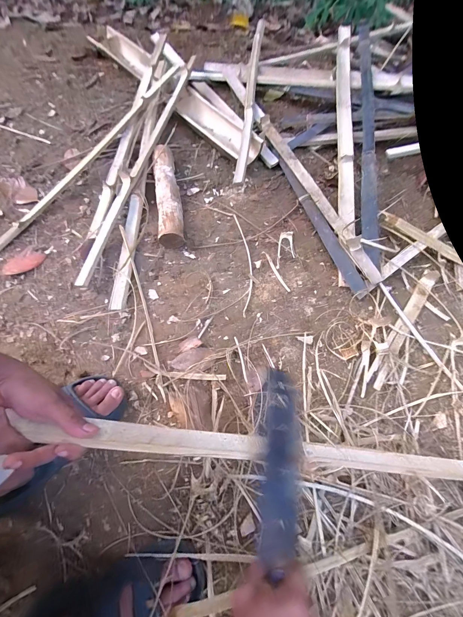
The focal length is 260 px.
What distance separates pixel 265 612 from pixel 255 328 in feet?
1.37

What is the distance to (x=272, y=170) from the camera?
0.78 metres

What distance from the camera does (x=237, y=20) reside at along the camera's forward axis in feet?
3.76

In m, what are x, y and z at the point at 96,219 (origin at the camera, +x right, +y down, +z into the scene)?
(-0.353, -0.234, 0.690)

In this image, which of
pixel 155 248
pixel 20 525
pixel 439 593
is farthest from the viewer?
pixel 155 248

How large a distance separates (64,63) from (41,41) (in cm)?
28.8

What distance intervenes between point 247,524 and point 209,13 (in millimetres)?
1890

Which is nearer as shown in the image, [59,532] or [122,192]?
[59,532]

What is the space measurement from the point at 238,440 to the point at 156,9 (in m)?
1.78

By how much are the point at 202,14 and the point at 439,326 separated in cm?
167.7

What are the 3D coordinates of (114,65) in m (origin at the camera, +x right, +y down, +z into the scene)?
(-0.450, -0.934, 1.013)

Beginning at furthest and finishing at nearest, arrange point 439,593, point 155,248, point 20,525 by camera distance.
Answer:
point 155,248 > point 20,525 > point 439,593

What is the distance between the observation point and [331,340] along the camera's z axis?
1.904 ft

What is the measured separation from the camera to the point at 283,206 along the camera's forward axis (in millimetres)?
734

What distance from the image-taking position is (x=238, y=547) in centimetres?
43.0

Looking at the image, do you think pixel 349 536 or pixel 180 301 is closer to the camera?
pixel 349 536

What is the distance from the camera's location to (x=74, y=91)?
3.077 feet

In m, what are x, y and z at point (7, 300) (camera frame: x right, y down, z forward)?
(-0.510, -0.018, 0.600)

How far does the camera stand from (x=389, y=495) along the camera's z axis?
0.45 metres

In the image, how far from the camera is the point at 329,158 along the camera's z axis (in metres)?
0.82

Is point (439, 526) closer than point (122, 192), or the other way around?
point (439, 526)

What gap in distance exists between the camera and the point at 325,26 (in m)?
1.16

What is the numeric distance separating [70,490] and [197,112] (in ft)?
3.33
